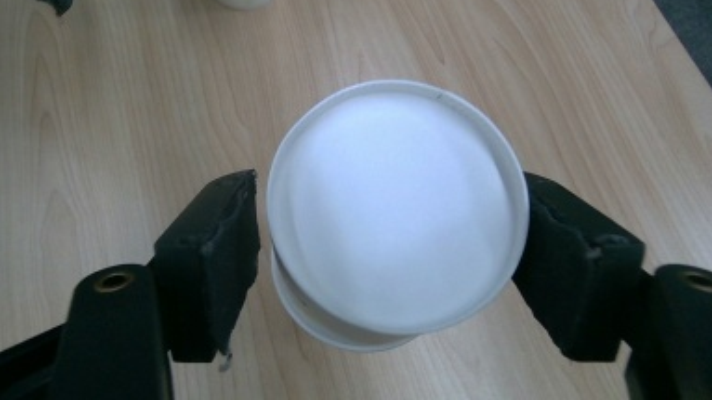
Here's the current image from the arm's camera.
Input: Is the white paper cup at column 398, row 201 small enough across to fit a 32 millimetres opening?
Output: No
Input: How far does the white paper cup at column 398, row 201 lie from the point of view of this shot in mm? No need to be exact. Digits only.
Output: 86
